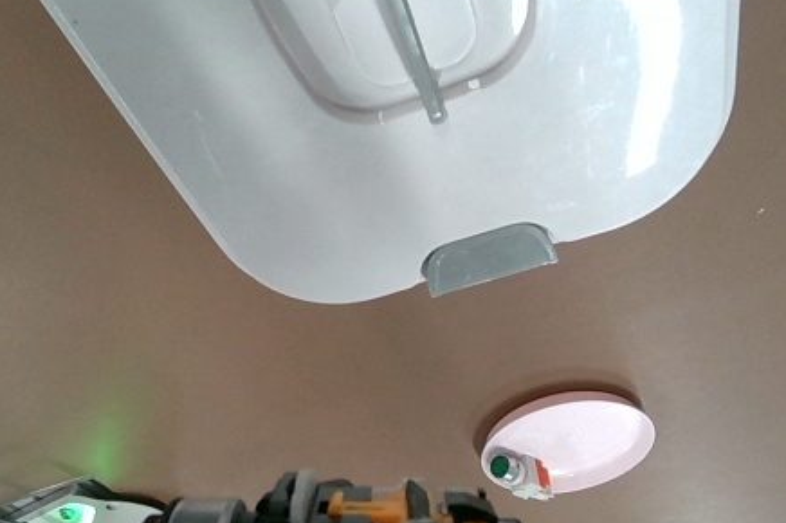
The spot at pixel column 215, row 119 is 153 mm above the table.
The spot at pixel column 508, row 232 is 155 mm above the table.
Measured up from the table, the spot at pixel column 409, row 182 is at 154 mm.
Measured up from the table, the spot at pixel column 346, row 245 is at 155 mm.
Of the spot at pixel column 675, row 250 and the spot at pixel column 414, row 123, the spot at pixel column 675, row 250 is lower.
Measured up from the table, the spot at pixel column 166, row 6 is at 153 mm.
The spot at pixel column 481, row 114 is 153 mm above the table.
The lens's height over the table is 399 mm.
